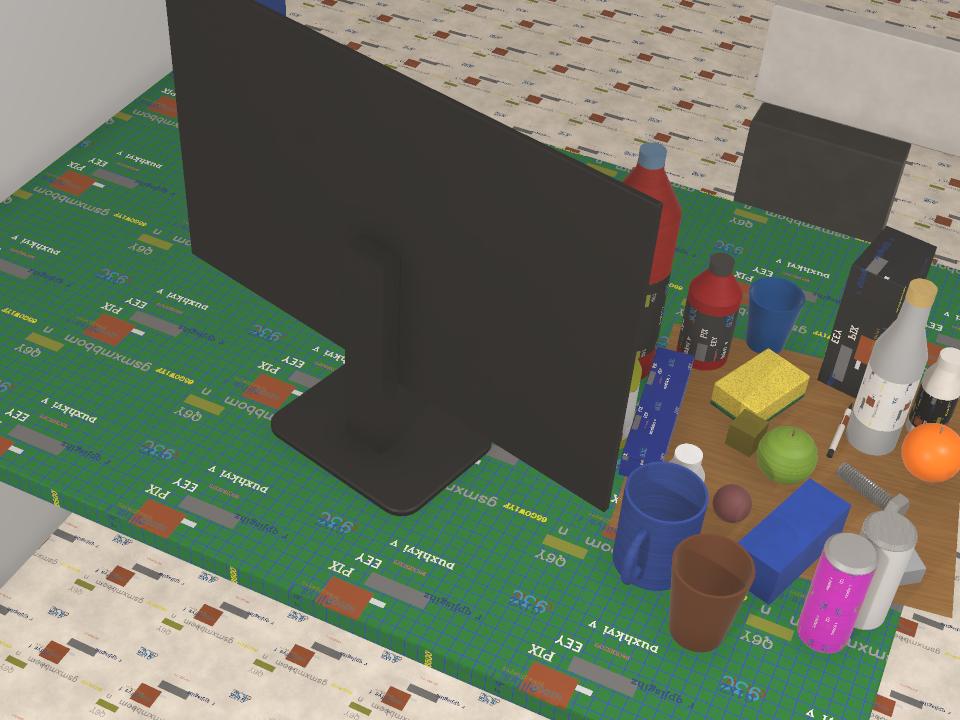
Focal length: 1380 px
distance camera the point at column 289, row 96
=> Approximately 1.39 m.
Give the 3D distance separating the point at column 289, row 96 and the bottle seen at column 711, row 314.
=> Straight line: 0.58 m.
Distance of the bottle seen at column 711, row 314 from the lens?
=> Depth: 1.66 m.
